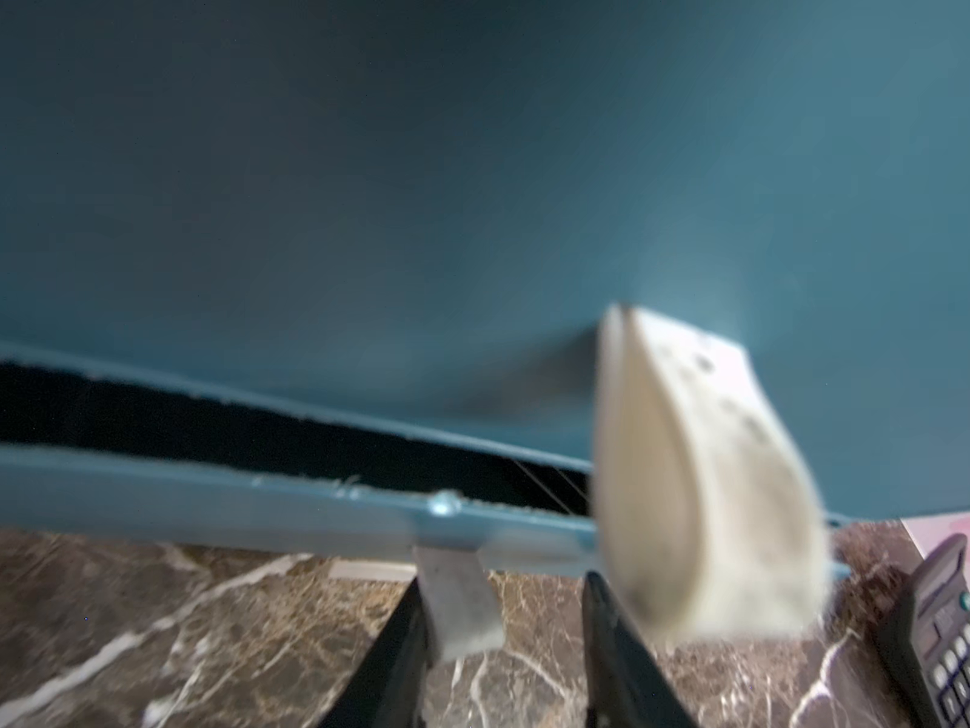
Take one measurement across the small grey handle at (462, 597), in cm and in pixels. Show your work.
True size ≈ 1.5 cm
Opposite edges: (423, 605), (494, 591)
Size in the image = √((494 - 423)² + (605 - 591)²) = 72 px
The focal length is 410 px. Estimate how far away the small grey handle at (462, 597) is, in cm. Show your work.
Distance = focal length · true size / size in the image = 410 · 1.5 / 72 = 8.5 cm
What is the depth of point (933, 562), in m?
0.302
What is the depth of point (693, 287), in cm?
4.3
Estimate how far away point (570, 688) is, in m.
0.201
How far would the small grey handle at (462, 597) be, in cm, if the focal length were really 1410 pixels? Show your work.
Distance = focal length · true size / size in the image = 1410 · 1.5 / 72 = 29.4 cm
